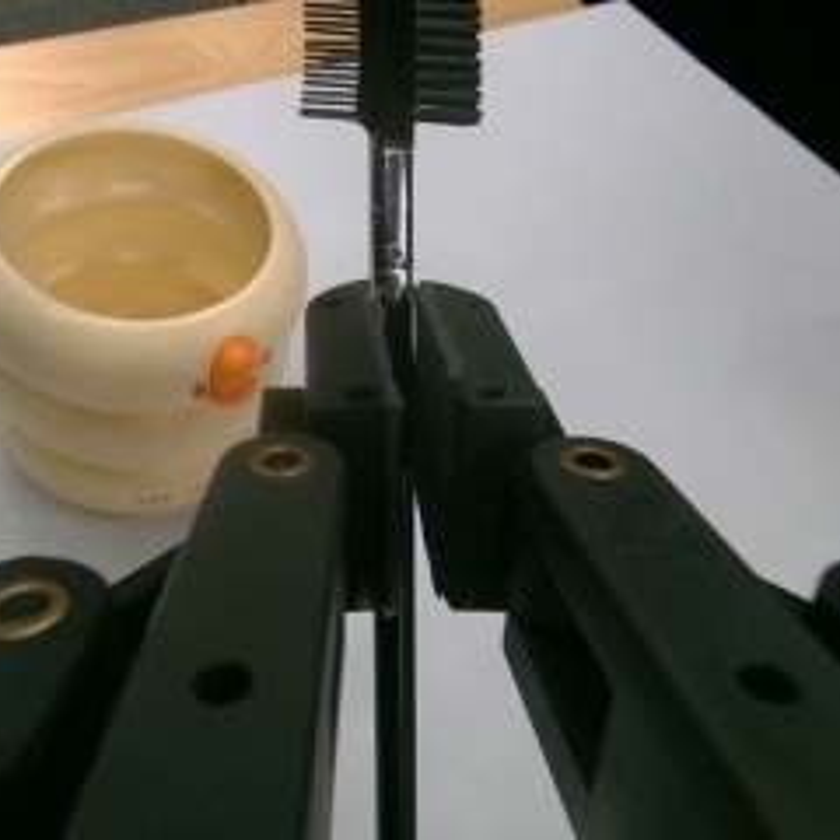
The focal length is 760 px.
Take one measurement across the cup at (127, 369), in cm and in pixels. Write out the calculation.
True size ≈ 12.4 cm
Opposite edges: (127, 127), (127, 512)
Size in pixels = 512 - 127 = 385 px
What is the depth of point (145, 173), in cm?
25.0
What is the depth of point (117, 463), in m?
0.232
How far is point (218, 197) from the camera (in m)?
0.253
